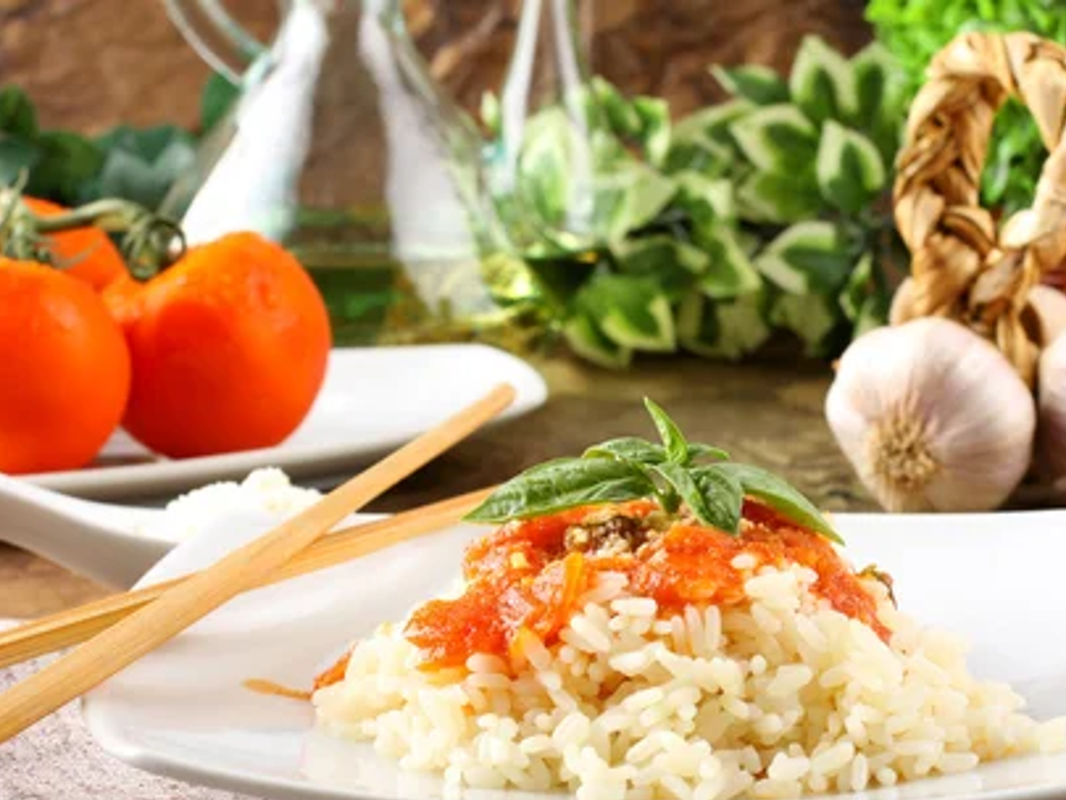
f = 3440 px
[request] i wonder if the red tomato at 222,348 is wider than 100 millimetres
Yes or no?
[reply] no
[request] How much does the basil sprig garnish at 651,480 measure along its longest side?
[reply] 72 millimetres
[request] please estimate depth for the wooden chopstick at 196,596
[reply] 695 millimetres
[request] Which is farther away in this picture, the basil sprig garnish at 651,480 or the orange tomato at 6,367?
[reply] the orange tomato
